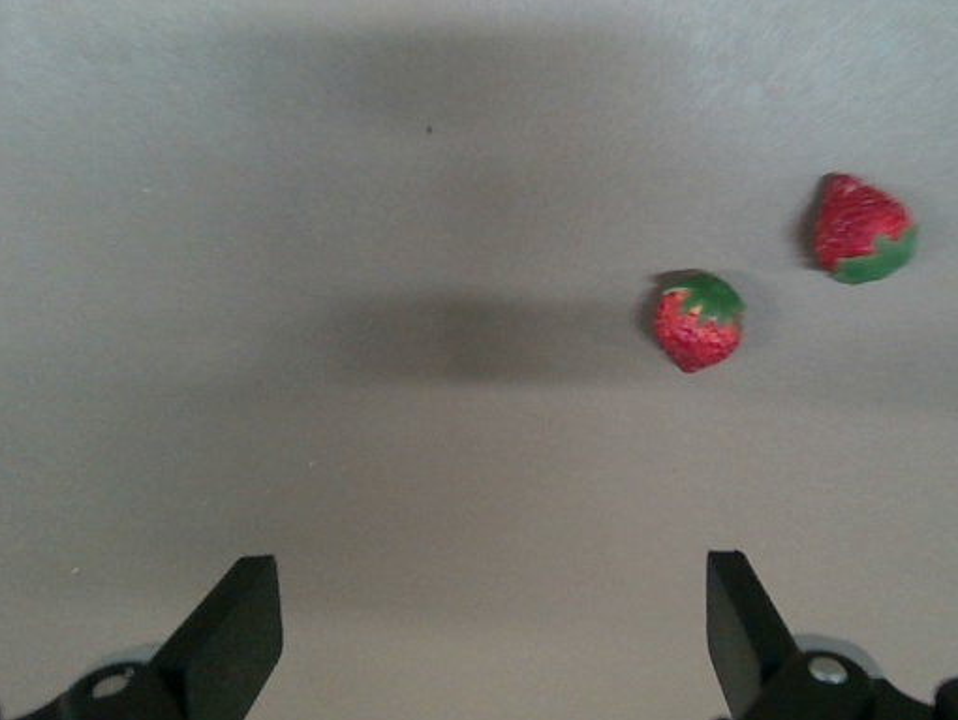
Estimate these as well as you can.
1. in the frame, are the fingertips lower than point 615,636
no
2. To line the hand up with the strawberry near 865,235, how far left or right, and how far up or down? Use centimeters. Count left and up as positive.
[-11.7, +7.2]
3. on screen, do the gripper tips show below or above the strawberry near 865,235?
below
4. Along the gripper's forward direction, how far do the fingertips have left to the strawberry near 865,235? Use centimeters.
8.0
